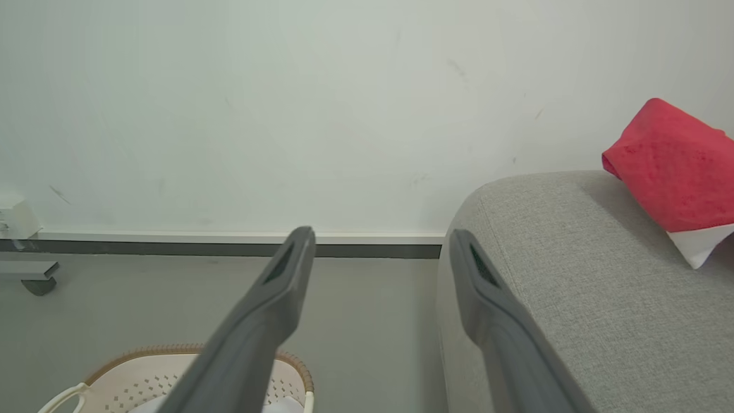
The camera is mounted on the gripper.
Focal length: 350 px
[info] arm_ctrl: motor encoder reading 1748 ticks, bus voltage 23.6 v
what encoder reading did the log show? the log showed a motor encoder reading of 1748 ticks.
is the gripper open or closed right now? it's open
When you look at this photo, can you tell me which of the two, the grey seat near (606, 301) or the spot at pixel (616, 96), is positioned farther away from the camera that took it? The spot at pixel (616, 96)
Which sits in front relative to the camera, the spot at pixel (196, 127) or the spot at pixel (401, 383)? The spot at pixel (401, 383)
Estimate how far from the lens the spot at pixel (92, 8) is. Around 61.3 cm
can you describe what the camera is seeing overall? two dark gripper fingers reach into a room with a plain white wall and a grey floor. on the right there's a grey upholstered piece of furniture with a red and white fabric item on top, and at the bottom left there's a light-coloured basket with a brown rim and small holes. a bit of a metal-looking base with a caster wheel shows at the left edge.
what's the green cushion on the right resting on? the cushion-like thing on the right is actually red and white, and it's resting on a grey fabric surface that looks like part of a sofa.
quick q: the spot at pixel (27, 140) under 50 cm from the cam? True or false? False
